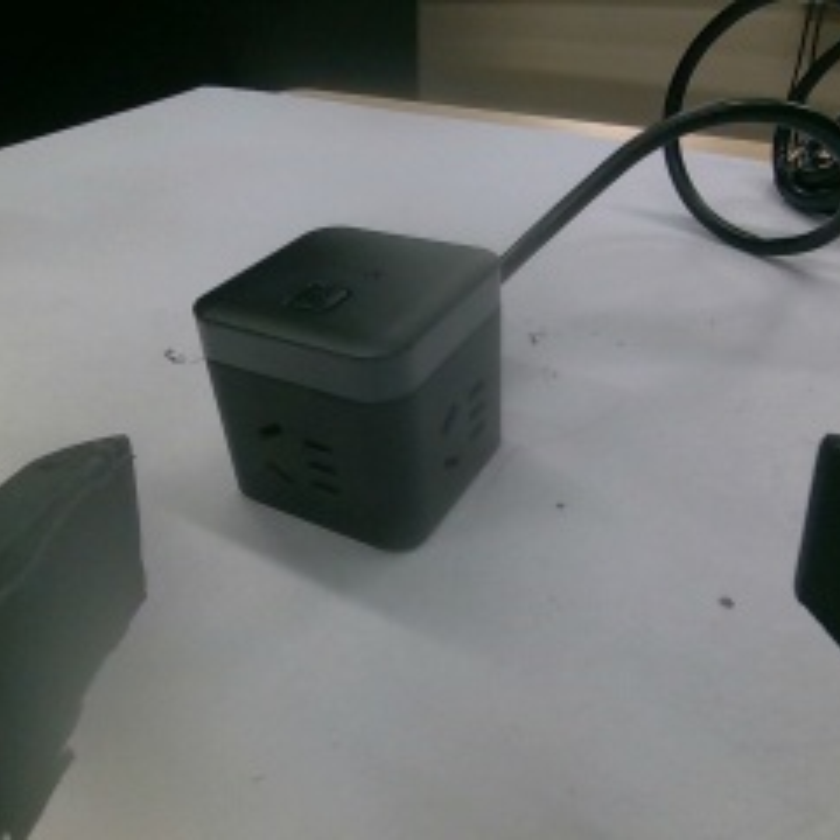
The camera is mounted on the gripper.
Prompt: Would you say the adapter at (355, 327) is wider than 51 millimetres? Format: JSON
Response: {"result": true}

Prompt: Find the distance between the adapter at (355, 327) and the camera. [millimeters] Roughly is fine. Format: JSON
Response: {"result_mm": 165}

